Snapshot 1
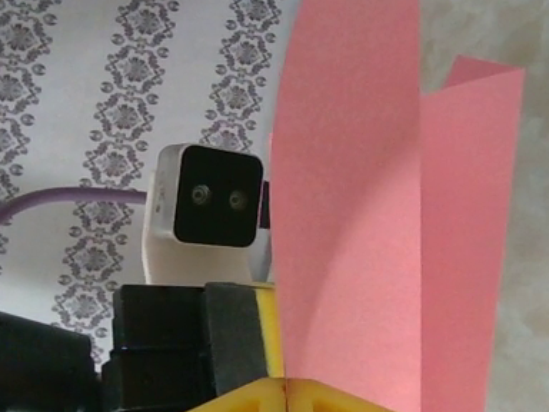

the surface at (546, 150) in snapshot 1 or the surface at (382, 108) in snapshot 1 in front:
the surface at (382, 108) in snapshot 1
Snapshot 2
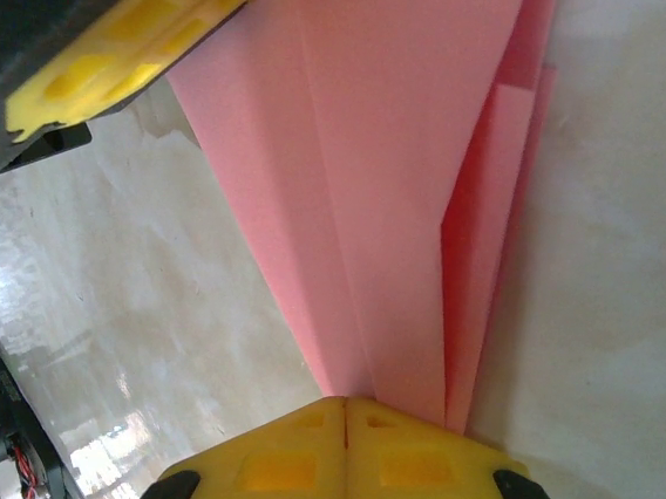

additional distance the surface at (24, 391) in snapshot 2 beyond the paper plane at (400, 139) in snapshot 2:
30 centimeters
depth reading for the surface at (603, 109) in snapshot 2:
5 centimeters
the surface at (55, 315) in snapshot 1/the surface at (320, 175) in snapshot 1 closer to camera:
the surface at (320, 175) in snapshot 1
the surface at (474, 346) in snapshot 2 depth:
7 centimeters
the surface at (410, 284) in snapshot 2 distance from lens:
7 centimeters
